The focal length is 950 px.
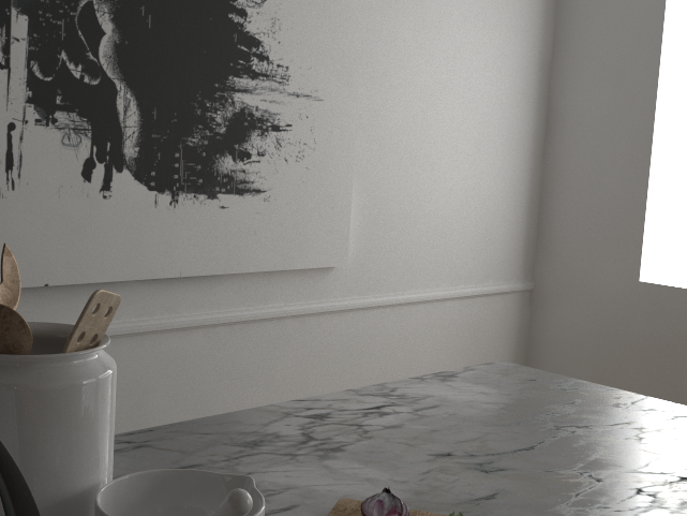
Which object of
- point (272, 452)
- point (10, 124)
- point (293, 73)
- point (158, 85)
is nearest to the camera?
point (272, 452)

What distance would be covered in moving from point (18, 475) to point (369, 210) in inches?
98.8

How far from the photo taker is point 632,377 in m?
3.73

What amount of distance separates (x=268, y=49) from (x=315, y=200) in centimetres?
50

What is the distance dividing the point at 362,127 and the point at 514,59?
34.9 inches

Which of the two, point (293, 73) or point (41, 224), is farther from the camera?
point (293, 73)

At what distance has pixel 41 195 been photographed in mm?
2301

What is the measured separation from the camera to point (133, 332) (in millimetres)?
2582

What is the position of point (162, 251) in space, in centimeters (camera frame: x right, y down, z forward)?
(-50, -2, 259)

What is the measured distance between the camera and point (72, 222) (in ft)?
7.79

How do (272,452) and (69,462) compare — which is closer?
(69,462)

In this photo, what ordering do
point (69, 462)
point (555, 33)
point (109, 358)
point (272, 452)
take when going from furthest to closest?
point (555, 33) → point (272, 452) → point (109, 358) → point (69, 462)

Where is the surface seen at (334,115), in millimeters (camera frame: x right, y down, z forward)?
(-28, -450, 3001)

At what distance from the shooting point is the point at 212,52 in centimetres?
262

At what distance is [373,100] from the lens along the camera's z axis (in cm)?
318

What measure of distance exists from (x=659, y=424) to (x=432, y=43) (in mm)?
2071

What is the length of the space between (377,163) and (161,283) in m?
0.95

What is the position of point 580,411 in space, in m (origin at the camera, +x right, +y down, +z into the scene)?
(0.39, 0.25, 1.61)

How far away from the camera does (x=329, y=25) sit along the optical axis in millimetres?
2934

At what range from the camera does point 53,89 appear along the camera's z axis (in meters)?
2.29

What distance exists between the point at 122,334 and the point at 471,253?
1.58 meters

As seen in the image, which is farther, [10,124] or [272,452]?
[10,124]

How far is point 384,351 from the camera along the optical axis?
3383mm
